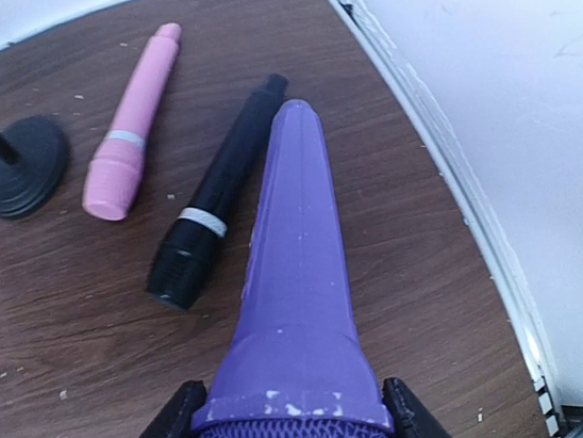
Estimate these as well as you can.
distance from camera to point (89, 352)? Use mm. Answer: Depth: 248 mm.
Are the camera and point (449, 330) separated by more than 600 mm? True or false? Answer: False
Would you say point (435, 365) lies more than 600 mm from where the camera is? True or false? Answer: False
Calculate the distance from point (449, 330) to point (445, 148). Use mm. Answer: It's about 194 mm.
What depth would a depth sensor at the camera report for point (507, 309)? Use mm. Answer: I'd say 290 mm.
